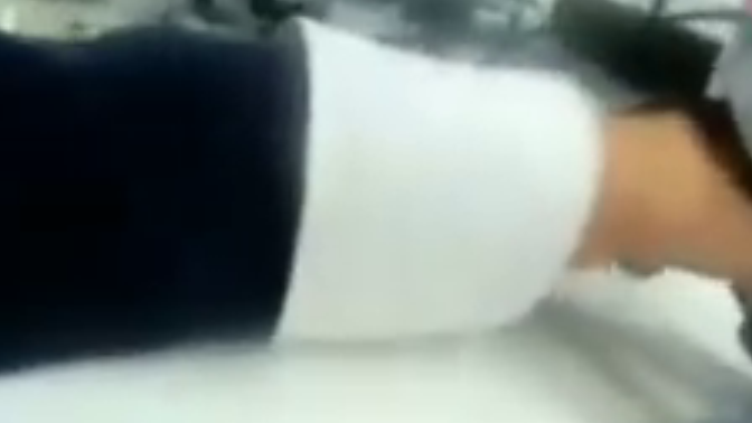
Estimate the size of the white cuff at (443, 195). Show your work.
True size ≈ 7.7 cm
Edge pixels: (433, 329), (454, 64)
Apparent size = √((454 - 433)² + (329 - 64)²) = 266 px
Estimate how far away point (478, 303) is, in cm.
20.7
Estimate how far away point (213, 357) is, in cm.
19.5
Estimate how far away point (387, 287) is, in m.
0.193
